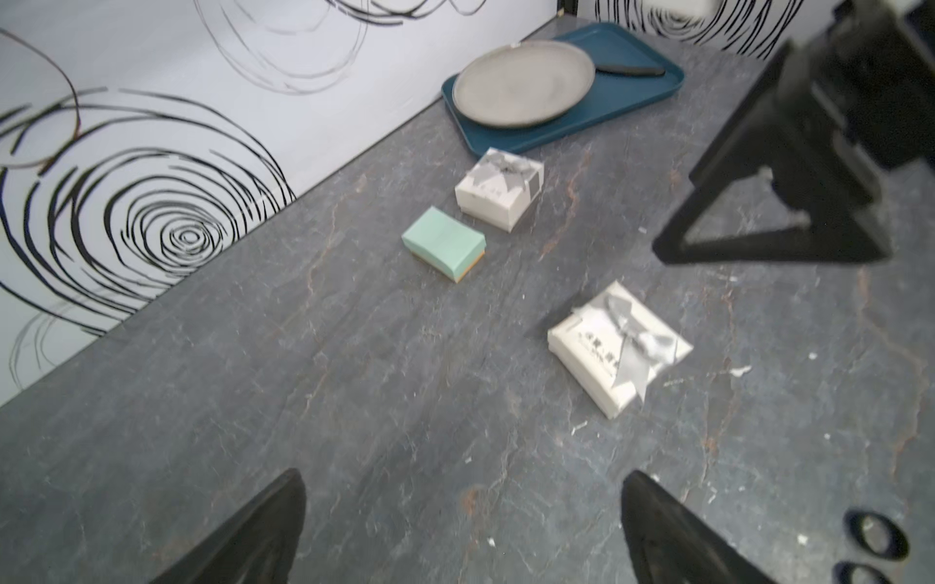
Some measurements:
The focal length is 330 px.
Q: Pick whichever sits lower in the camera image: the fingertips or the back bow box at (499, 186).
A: The fingertips are lower in the camera image.
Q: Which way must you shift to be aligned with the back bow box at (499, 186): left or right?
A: Right, that's it.
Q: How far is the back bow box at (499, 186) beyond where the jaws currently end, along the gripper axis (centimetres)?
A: The back bow box at (499, 186) is 30.9cm ahead.
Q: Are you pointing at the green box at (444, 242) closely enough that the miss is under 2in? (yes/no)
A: Yes.
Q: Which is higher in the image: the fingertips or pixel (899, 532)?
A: The fingertips are higher in the image.
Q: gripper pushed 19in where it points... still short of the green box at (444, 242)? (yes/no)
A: No.
